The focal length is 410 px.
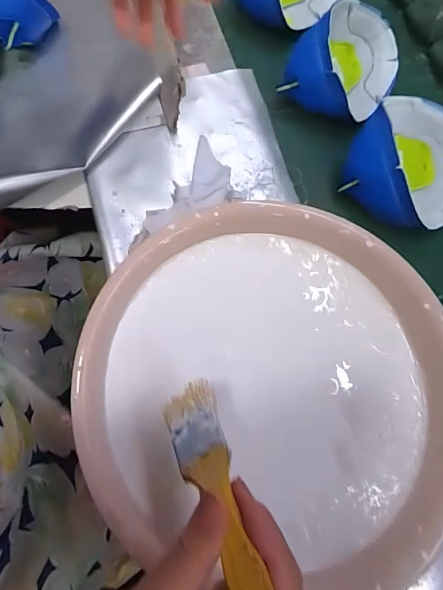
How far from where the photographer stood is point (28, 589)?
15.37 inches

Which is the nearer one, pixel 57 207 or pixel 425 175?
pixel 57 207

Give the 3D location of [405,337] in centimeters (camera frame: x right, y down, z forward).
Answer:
(15.8, 3.3, 38.1)

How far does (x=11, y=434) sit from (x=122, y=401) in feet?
0.404

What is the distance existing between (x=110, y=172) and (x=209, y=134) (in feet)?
0.469

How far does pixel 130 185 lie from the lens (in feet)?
1.608

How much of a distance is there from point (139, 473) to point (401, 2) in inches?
30.29

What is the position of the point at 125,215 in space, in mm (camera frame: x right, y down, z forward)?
(-118, -99, 481)

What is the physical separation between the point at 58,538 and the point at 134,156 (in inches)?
16.54

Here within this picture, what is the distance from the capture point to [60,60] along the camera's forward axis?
1.725ft

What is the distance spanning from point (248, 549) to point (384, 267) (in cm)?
25.2

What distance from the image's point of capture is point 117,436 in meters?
0.349

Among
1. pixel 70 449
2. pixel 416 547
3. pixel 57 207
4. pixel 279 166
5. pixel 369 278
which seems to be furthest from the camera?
pixel 279 166

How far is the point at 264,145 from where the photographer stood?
0.529 metres

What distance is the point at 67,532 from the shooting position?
0.416m

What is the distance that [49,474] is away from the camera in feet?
1.409

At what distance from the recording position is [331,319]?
39.8 centimetres

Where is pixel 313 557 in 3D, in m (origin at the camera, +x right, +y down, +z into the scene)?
(0.066, 0.191, 0.341)

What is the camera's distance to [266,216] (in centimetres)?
38.0

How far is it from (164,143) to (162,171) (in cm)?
4.3

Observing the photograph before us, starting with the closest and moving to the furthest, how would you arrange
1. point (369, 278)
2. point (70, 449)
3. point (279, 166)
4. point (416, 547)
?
point (416, 547), point (369, 278), point (70, 449), point (279, 166)

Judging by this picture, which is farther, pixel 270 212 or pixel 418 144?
pixel 418 144

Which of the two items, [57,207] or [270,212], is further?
[57,207]
